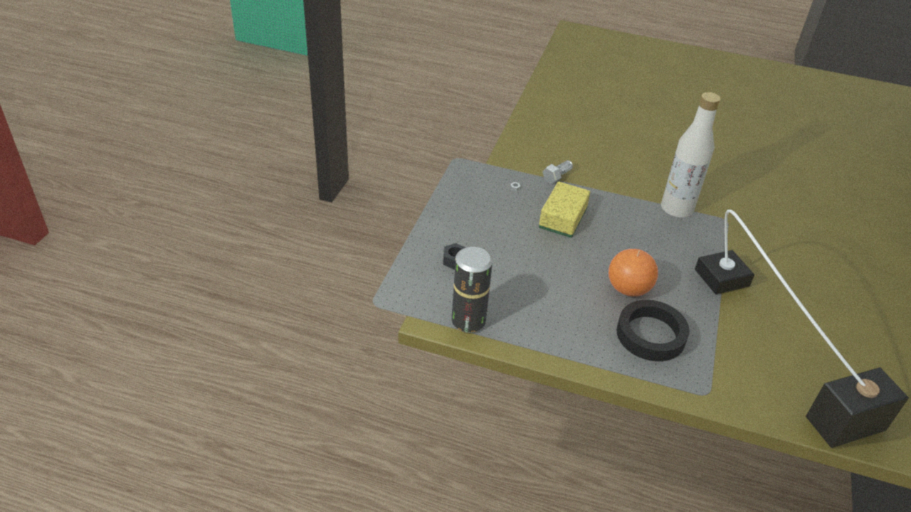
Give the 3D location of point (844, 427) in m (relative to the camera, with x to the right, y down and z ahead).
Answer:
(0.513, 0.227, 1.060)

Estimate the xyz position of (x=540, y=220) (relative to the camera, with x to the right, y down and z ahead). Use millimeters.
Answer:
(148, -61, 1395)

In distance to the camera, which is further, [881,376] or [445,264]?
[445,264]

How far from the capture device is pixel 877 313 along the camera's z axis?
1.29 m

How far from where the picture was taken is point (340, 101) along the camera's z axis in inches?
104.09

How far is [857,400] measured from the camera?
1.06m

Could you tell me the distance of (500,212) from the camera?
1.44 metres

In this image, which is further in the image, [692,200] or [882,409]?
[692,200]

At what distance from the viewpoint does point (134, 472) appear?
1984 millimetres

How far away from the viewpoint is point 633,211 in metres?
1.46

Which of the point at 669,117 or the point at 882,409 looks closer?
the point at 882,409

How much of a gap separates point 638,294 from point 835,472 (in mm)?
1192

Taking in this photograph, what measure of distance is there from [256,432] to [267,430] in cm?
2.7

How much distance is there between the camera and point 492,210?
1438 mm

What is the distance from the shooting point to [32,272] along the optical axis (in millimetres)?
2478

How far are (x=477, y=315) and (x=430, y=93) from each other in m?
2.32

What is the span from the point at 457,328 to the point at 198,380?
48.66 inches
